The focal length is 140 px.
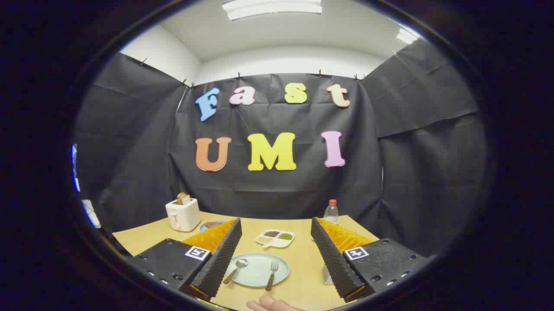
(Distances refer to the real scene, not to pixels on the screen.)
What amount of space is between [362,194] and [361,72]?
1576mm

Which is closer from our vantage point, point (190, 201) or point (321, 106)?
point (190, 201)

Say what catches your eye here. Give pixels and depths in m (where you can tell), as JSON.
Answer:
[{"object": "white toaster", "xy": [183, 214], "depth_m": 0.472}, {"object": "pale green plate", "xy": [259, 276]}, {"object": "spoon", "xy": [239, 264]}, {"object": "small blue plate", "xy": [210, 225]}, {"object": "wire cutlery holder", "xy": [326, 274]}, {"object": "water bottle", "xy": [331, 211]}]

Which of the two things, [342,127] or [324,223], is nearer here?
[324,223]

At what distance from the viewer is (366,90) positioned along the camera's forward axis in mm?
1063

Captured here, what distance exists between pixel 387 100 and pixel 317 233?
1319 mm

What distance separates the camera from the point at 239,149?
1.028 m

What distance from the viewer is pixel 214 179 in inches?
38.34

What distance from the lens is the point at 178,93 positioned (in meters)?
0.992

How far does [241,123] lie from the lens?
41.65 inches

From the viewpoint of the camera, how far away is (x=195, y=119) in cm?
105.2

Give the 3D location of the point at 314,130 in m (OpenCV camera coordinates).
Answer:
(0.271, -0.264, 1.072)

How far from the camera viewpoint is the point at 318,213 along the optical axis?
0.967 meters

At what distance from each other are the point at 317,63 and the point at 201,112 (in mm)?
1384

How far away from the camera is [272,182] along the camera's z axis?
1.003 meters

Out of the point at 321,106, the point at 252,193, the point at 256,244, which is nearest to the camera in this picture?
the point at 256,244

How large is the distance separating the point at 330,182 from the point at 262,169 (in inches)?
20.56

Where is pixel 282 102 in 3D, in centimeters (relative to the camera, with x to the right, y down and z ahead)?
(1.7, -55.8, 110.2)
